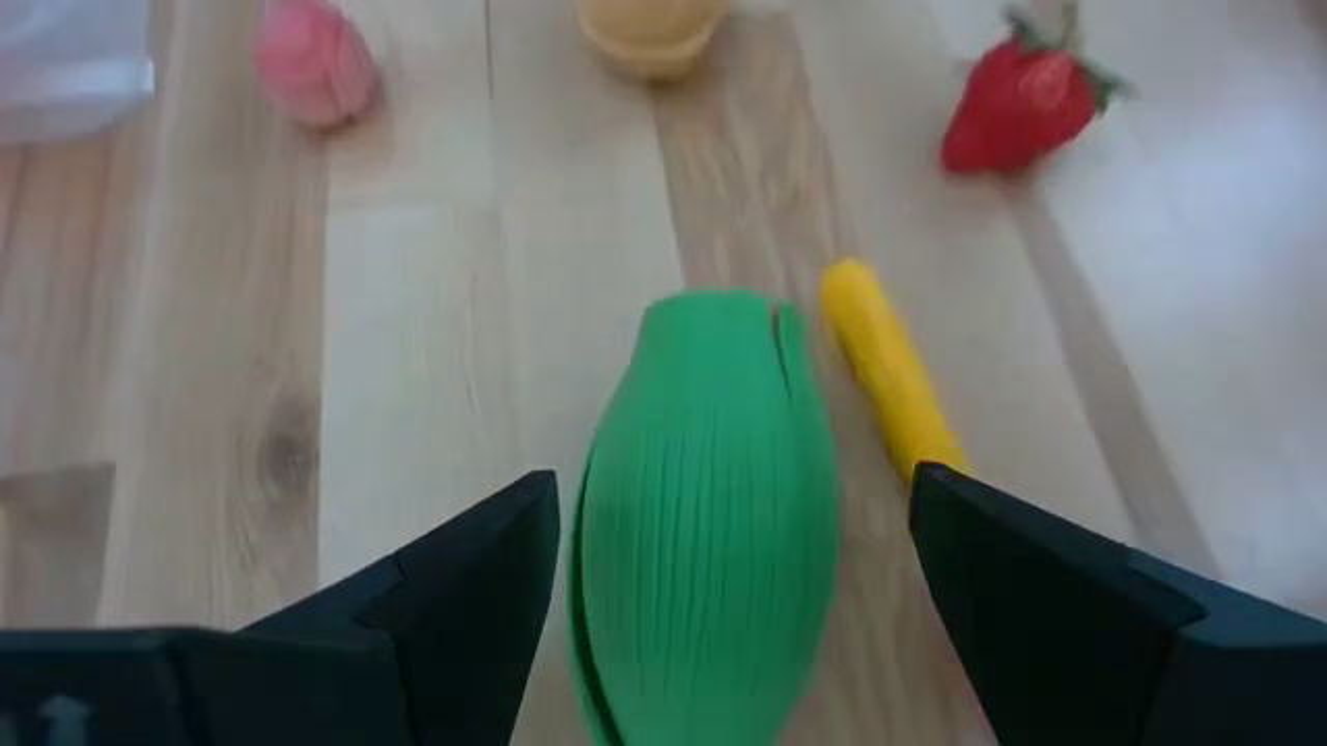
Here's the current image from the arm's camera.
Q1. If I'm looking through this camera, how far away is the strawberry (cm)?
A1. approximately 16.4 cm

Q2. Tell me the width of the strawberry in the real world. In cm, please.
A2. approximately 3.0 cm

